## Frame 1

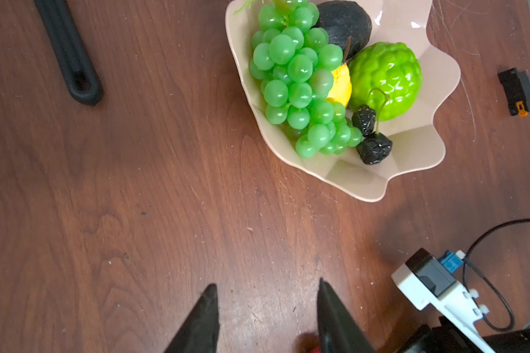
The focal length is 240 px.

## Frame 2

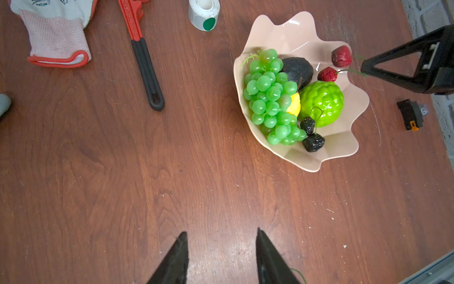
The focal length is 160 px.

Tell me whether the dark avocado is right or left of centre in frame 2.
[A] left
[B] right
B
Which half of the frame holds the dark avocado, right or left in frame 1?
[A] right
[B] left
A
